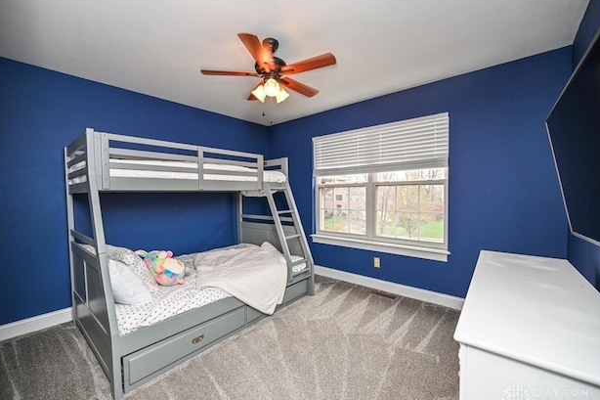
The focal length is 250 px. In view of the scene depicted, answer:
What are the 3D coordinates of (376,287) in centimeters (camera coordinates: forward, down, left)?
(314, 108, -95)

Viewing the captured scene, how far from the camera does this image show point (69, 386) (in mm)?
1593

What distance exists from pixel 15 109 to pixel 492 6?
3736 mm

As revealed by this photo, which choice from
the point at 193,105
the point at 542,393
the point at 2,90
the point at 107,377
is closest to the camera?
the point at 542,393

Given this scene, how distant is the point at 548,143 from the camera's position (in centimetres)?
212

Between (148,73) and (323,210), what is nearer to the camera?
(148,73)

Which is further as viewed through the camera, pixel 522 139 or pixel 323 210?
pixel 323 210

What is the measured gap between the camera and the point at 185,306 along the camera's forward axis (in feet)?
6.08

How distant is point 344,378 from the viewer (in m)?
1.67

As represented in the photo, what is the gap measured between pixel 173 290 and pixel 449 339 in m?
2.30

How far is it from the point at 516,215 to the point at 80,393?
354cm

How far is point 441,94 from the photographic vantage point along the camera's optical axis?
2656 mm

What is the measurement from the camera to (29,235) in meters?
2.23

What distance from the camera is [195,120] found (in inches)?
133

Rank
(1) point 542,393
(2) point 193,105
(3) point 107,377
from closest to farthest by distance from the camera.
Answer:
(1) point 542,393
(3) point 107,377
(2) point 193,105

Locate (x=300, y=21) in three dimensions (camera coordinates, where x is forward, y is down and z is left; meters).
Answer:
(1.72, -1.21, 0.00)

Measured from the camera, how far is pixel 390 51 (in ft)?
6.95

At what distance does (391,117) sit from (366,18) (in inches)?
56.4

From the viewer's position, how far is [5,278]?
6.99 feet

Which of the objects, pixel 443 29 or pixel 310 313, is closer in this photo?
pixel 443 29

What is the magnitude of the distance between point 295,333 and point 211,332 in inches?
27.5

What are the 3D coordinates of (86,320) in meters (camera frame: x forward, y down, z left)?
(2.03, 0.98, 1.74)

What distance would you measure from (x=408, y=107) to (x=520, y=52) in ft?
3.16
